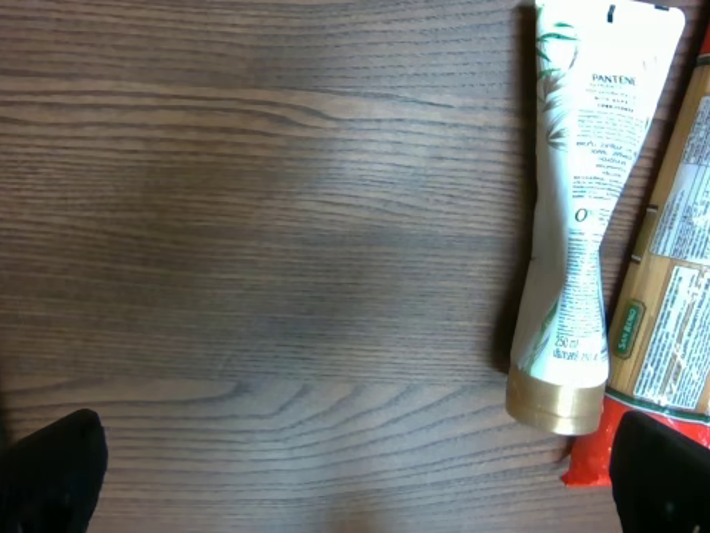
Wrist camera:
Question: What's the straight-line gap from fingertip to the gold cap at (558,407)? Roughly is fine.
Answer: 176 millimetres

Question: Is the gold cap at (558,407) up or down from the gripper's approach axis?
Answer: down

